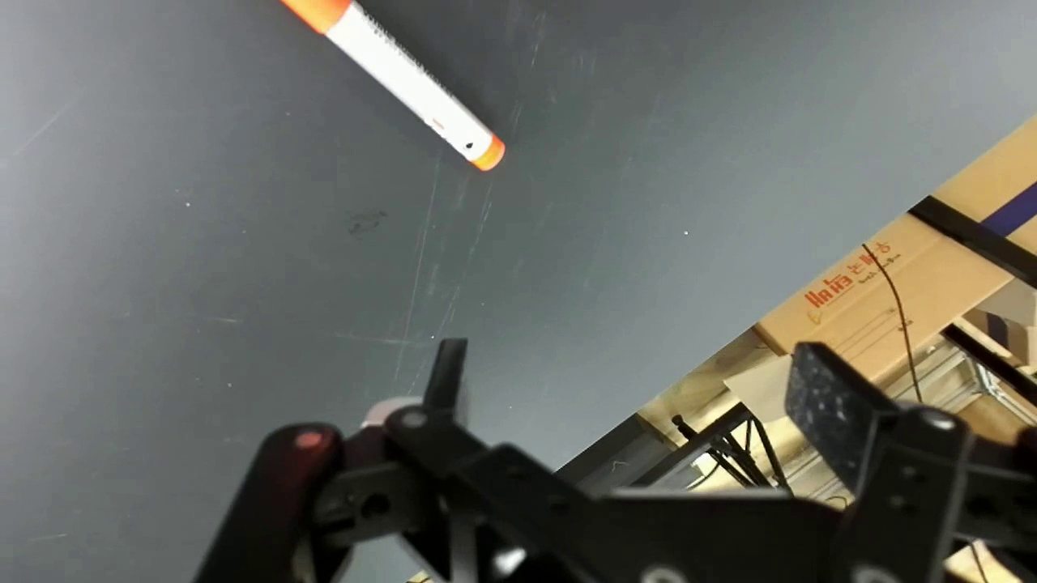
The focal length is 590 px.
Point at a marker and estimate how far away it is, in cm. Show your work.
Location: (413, 85)
Edges: (385, 87), (411, 56)
Size in the image = sqrt((411 - 385)^2 + (87 - 56)^2) = 40 px
True size ≈ 1.7 cm
Depth = focal length * true size / size in the image = 590 * 1.7 / 40 = 25.1 cm
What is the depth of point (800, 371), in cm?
15.4
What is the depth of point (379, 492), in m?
0.113
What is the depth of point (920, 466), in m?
0.094
